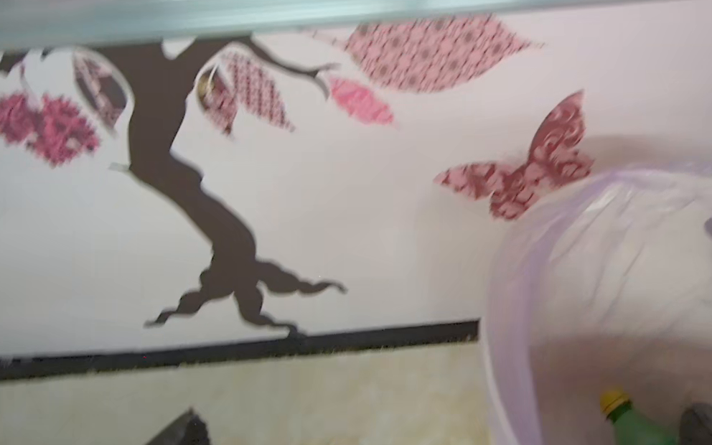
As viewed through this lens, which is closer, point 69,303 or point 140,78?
point 140,78

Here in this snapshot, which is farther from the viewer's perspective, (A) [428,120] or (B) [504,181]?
(B) [504,181]

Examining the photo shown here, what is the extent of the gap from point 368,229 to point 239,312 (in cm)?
20.8

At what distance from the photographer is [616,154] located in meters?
0.473

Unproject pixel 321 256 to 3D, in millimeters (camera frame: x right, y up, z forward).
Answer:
(-36, -34, 605)

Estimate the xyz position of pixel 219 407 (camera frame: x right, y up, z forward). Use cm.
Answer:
(-14.6, -19.1, 62.0)

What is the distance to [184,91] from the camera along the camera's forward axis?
1.486 feet

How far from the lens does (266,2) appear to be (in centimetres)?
35.3

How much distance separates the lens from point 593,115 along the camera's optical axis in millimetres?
440

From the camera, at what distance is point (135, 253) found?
0.607m

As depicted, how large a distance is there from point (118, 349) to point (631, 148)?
0.670 m

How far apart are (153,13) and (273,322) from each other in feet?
1.323

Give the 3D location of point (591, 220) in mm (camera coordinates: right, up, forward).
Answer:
(183, 2, 353)

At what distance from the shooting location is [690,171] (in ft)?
1.064

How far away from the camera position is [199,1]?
35.7cm

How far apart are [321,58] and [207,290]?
1.122 feet

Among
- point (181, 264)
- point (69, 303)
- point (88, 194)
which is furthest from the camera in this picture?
point (69, 303)

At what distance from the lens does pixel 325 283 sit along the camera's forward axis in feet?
2.079

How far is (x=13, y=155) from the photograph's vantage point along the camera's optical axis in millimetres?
515

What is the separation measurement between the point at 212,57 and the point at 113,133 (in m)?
0.133

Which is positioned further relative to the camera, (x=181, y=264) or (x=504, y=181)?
(x=181, y=264)

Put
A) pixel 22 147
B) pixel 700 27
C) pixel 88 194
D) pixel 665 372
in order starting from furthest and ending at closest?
pixel 88 194 → pixel 22 147 → pixel 665 372 → pixel 700 27

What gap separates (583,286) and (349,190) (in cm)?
25.5
